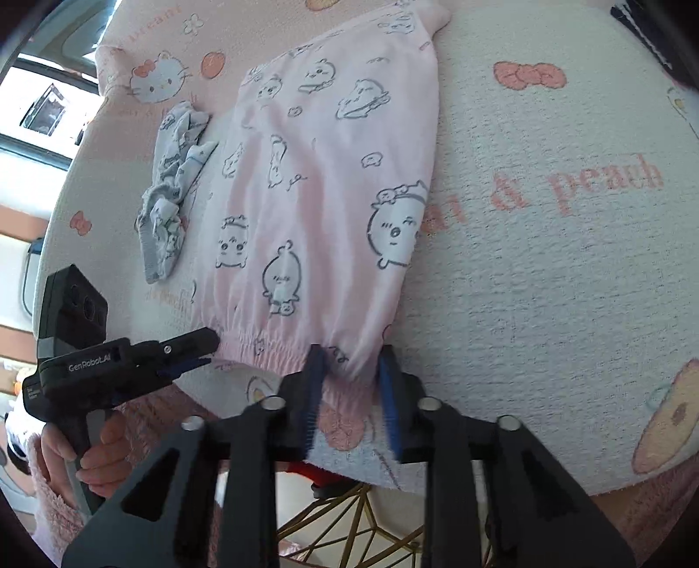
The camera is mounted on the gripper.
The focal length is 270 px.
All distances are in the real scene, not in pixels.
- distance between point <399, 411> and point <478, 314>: 2.3 in
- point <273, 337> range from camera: 5.9 in
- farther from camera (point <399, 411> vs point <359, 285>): Point <359, 285>
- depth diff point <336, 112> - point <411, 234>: 1.1 in
